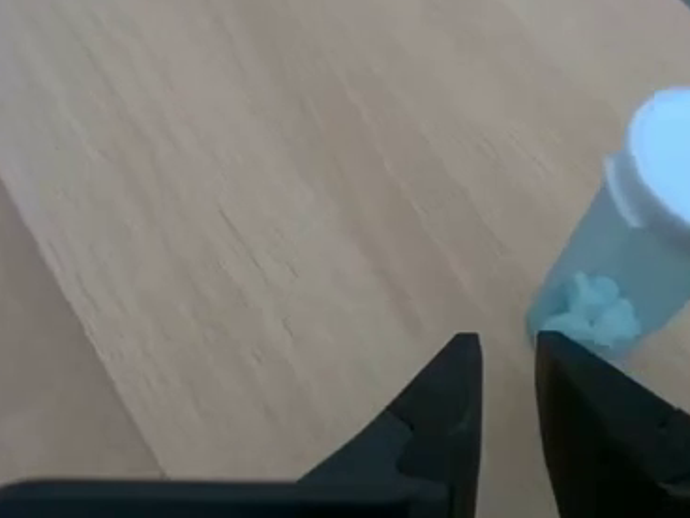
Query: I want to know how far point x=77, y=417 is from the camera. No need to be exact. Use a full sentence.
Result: Point x=77, y=417 has a depth from the camera of 17 cm.
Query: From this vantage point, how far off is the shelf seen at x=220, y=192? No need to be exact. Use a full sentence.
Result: The camera is separated from the shelf seen at x=220, y=192 by 15 cm.
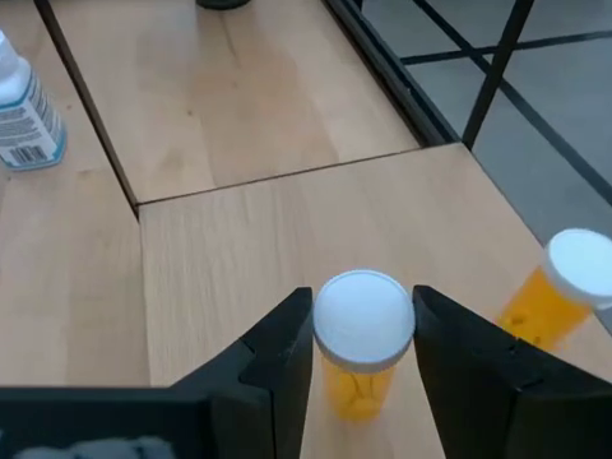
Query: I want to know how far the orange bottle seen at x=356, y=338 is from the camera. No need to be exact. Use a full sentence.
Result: The orange bottle seen at x=356, y=338 has a depth from the camera of 9 cm.
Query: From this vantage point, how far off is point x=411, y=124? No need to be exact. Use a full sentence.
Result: The camera is separated from point x=411, y=124 by 33 cm.
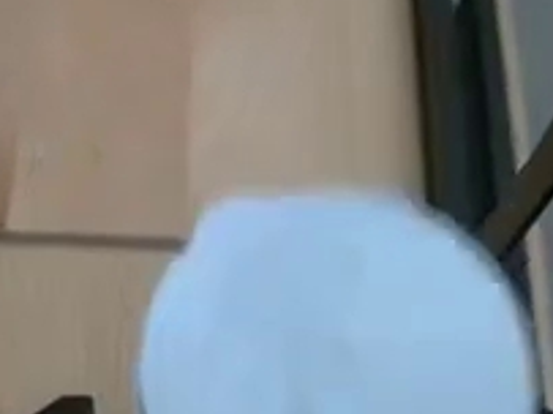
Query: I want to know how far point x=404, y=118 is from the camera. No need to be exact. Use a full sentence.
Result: Point x=404, y=118 has a depth from the camera of 25 cm.
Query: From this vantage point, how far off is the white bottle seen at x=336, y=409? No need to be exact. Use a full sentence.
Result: The camera is separated from the white bottle seen at x=336, y=409 by 8 cm.
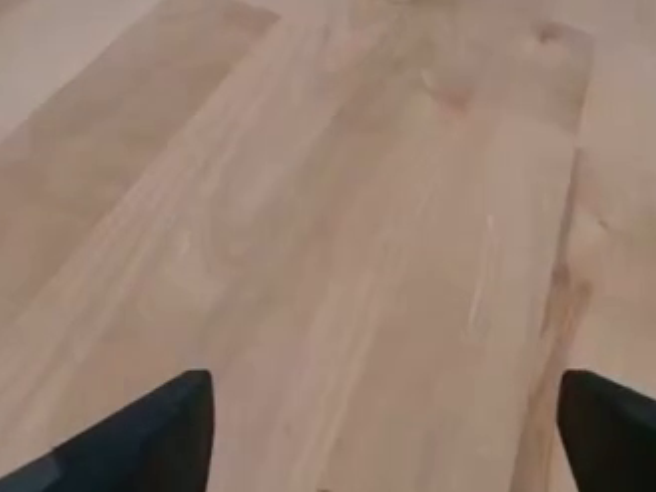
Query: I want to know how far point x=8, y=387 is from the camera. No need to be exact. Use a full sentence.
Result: Point x=8, y=387 has a depth from the camera of 16 cm.
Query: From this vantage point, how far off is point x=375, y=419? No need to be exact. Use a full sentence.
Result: The camera is separated from point x=375, y=419 by 17 cm.
